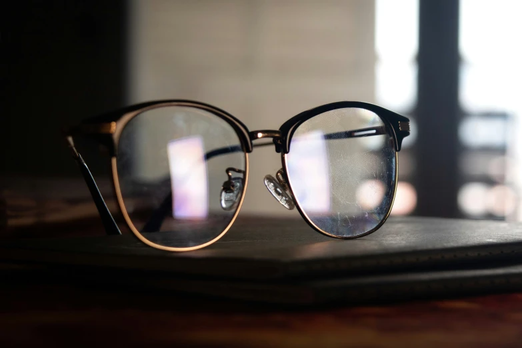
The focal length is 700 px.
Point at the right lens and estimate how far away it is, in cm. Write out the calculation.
Location: (181, 175)
Endpoints: (170, 107), (191, 247)
Size in the image = √((191 − 170)² + (247 − 107)²) = 142 px
True size ≈ 5.0 cm
Depth = focal length × true size ÷ size in the image = 700 × 5.0 ÷ 142 = 24.6 cm
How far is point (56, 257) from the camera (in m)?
0.208
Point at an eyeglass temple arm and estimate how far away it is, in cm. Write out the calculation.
Location: (168, 200)
Endpoints: (142, 230), (382, 126)
Size in the image = √((382 − 142)² + (230 − 126)²) = 262 px
True size ≈ 9.3 cm
Depth = focal length × true size ÷ size in the image = 700 × 9.3 ÷ 262 = 24.8 cm
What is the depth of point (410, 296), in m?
0.191
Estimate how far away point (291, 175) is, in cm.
26.1
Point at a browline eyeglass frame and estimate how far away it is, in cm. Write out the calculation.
Location: (280, 139)
Endpoints: (77, 163), (408, 134)
Size in the image = √((408 − 77)² + (163 − 134)²) = 332 px
True size ≈ 11.9 cm
Depth = focal length × true size ÷ size in the image = 700 × 11.9 ÷ 332 = 25.1 cm
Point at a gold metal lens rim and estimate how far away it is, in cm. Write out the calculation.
Location: (159, 246)
Endpoints: (119, 206), (236, 217)
Size in the image = √((236 − 119)² + (217 − 206)²) = 118 px
True size ≈ 3.7 cm
Depth = focal length × true size ÷ size in the image = 700 × 3.7 ÷ 118 = 21.9 cm
